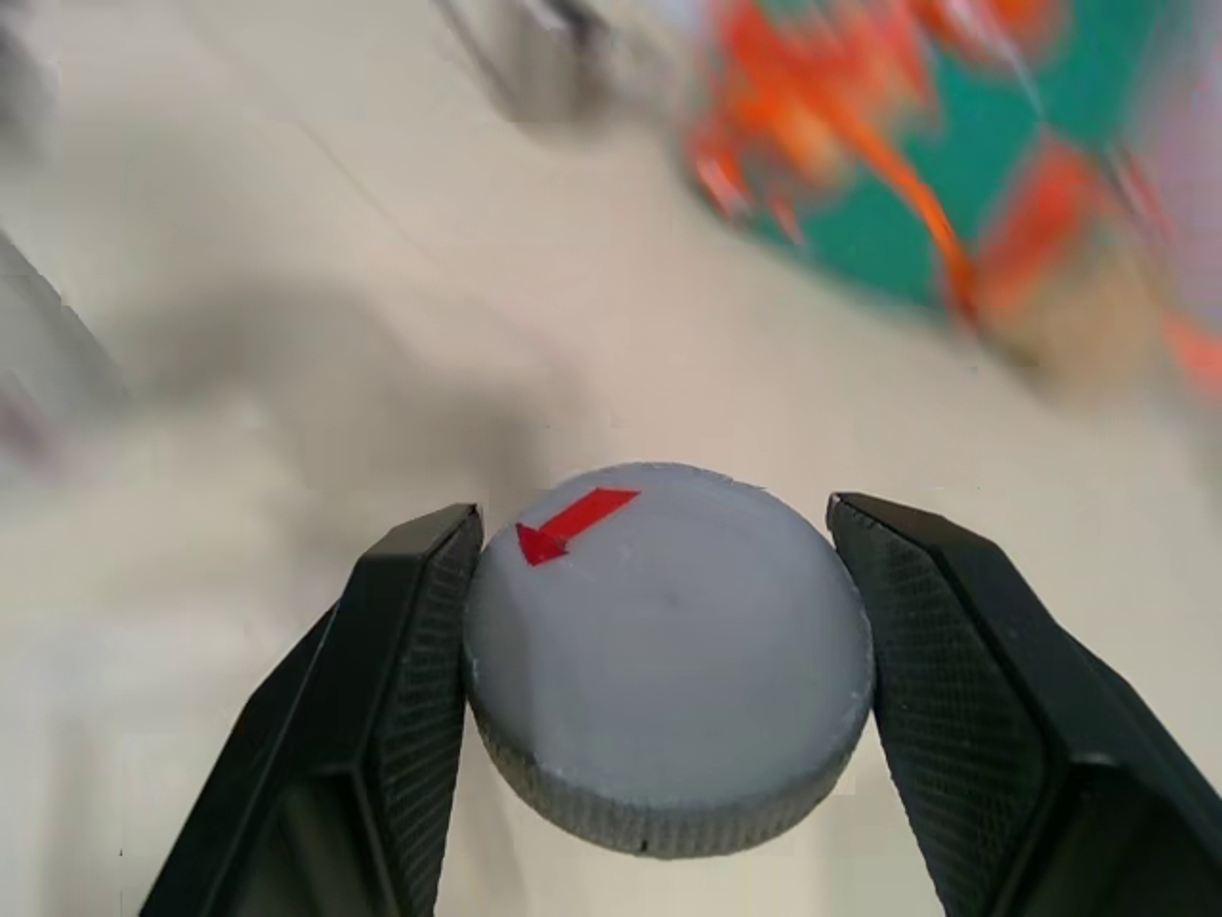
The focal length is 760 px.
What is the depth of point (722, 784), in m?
0.07
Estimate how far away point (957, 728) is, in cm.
6.8
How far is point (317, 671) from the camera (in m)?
0.07
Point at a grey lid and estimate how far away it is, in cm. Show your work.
Location: (673, 673)
Edge pixels: (468, 660), (871, 660)
Apparent span = 871 − 468 = 403 px
Actual span ≈ 4.5 cm
Depth = focal length × actual span / apparent span = 760 × 4.5 / 403 = 8.5 cm
